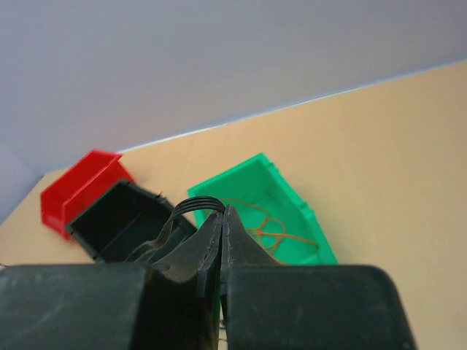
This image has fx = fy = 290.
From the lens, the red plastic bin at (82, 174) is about 61.6 cm away.
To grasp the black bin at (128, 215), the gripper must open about 11.5 cm.
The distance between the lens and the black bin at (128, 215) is 51.3 cm.
